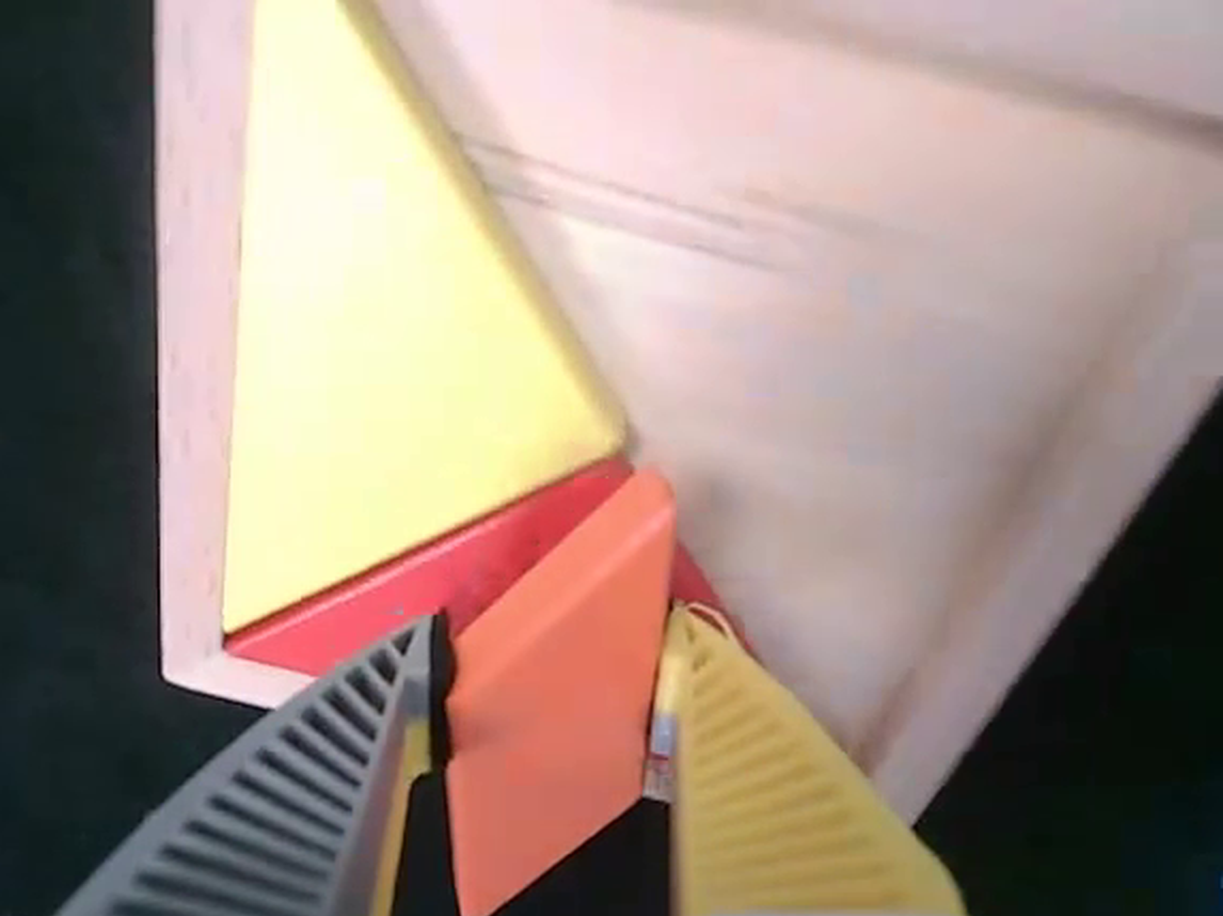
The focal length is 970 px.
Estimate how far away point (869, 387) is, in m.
0.119
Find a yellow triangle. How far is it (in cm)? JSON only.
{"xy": [419, 389], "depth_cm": 12.3}
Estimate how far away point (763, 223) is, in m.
0.110
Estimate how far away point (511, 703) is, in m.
0.121
